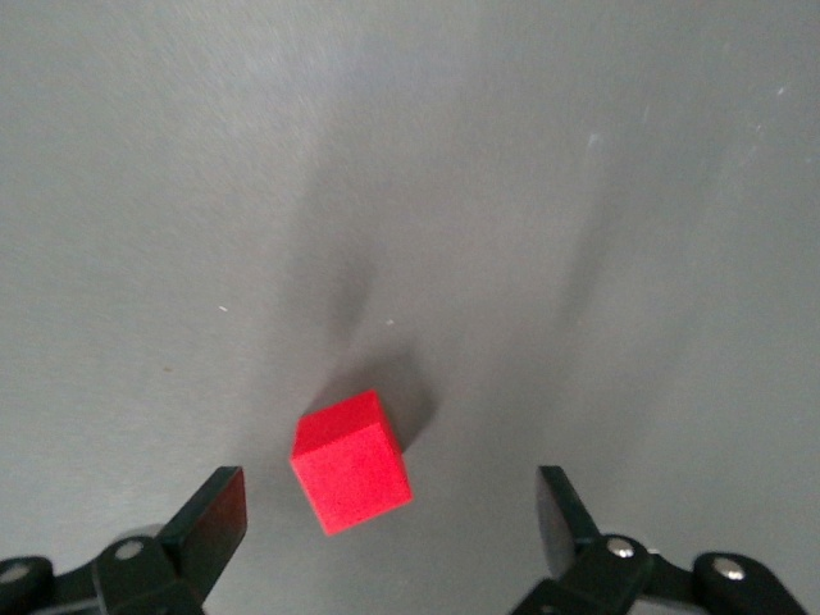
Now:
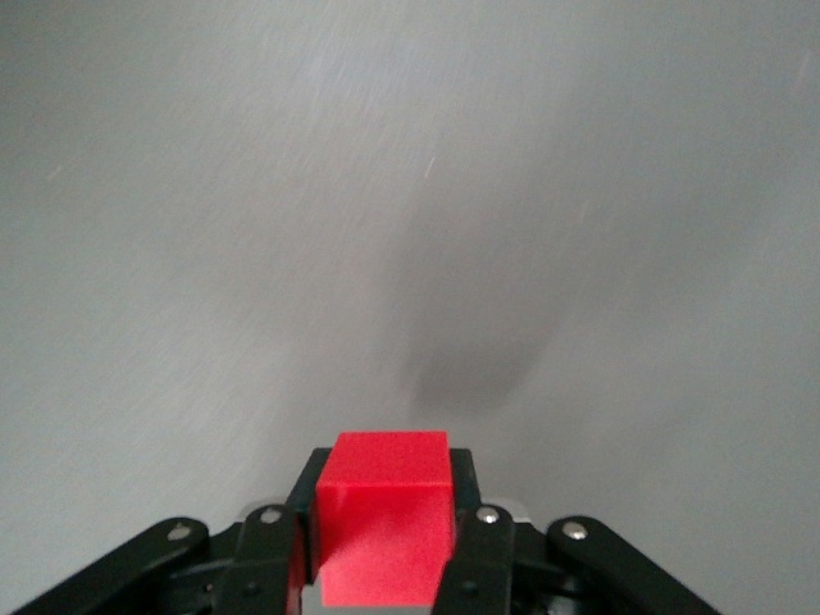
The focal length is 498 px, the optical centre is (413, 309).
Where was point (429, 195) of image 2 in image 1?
[224, 337]
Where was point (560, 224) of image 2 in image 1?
[364, 342]
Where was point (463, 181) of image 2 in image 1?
[256, 317]
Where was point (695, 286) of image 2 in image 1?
[510, 375]
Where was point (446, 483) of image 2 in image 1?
moved
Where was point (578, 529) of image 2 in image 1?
on the gripper
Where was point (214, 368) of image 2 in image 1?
[44, 536]
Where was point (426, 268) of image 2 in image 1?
[237, 406]
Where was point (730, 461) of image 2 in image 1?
hidden
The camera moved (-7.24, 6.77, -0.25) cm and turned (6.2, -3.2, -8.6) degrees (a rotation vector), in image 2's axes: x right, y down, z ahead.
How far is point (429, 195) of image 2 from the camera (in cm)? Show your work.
In image 1: (224, 337)
Lens distortion: small
With the camera's turn undone = (224, 337) rotated by (-6.2, 3.2, 8.6) degrees = (248, 364)
Shift in x = 248 − 429 = -181 px
Pixels from centre = 248 − 413 = -165 px
Depth = (focal length × move right − pixels from centre × move ahead) ÷ shift = (498 × (-7.24) − (-165) × (-0.25)) ÷ (-181) = (-3605.52 − 41.25) ÷ (-181) = -3646.77 ÷ (-181) = 20.1 cm
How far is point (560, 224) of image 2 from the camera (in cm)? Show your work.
In image 1: (364, 342)
Lens distortion: small
With the camera's turn undone = (364, 342) rotated by (-6.2, 3.2, 8.6) degrees = (383, 391)
Shift in x = 383 − 560 = -177 px
Pixels from centre = 383 − 413 = -30 px
Depth = (focal length × move right − pixels from centre × move ahead) ÷ shift = (498 × (-7.24) − (-30) × (-0.25)) ÷ (-177) = (-3605.52 − 7.5) ÷ (-177) = -3613.02 ÷ (-177) = 20.4 cm
